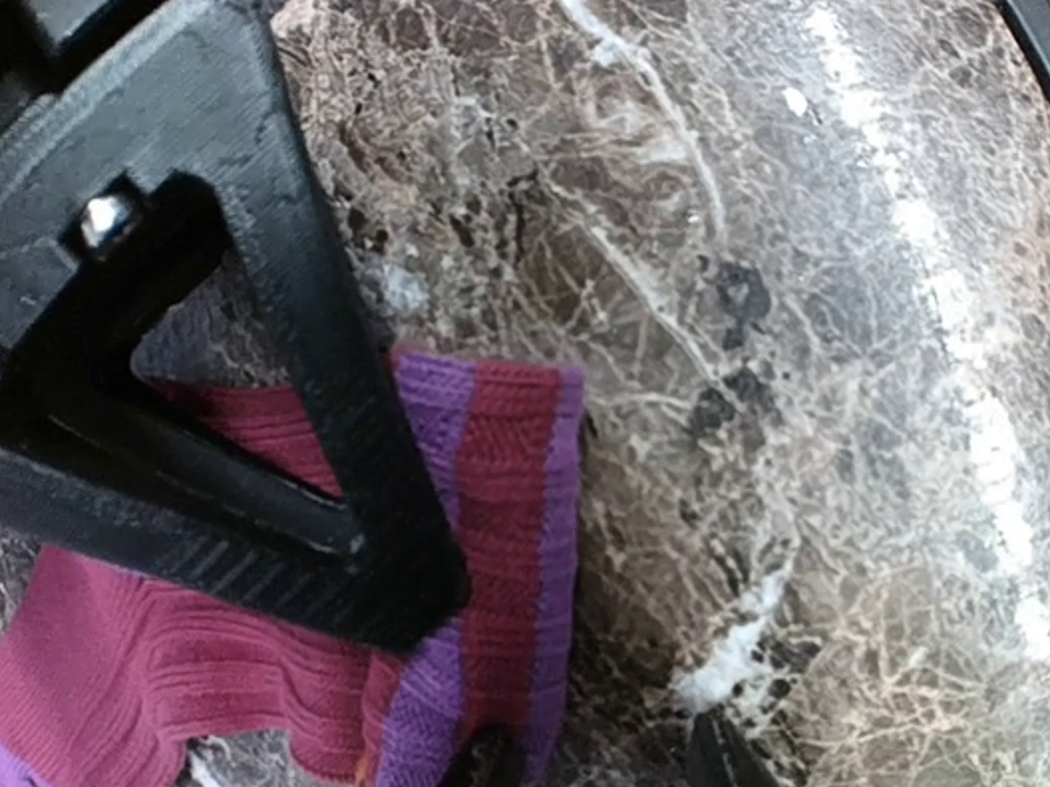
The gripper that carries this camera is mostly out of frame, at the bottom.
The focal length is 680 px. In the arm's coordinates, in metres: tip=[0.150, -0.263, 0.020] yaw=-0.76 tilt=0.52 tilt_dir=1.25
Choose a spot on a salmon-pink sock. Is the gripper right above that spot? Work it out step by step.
Salmon-pink sock: pixel (114, 666)
Spot straight below the gripper: (621, 722)
Offset right in the image ≈ -0.120 m
Offset up in the image ≈ -0.008 m (measured parallel to the ground, though from here the point appears above the landing spot)
Image right, in the arm's axes = (cos(yaw), sin(yaw)) = (cos(-0.76), sin(-0.76)) = (0.725, -0.689)
Image up, in the arm's axes = (-sin(yaw), cos(yaw)) = (0.689, 0.725)
Move = offset right × image right + offset up × image up = -0.120 × (0.725, -0.689) + (-0.008) × (0.689, 0.725) = (-0.093, 0.077) m
Goal = tip + move = (0.150, -0.263) + (-0.093, 0.077) = (0.057, -0.186) m
Length of the move = √((-0.093)² + 0.077²) = 0.121 m
Lined up (within 0.02 m)? 0.121 ≥ 0.02, so no
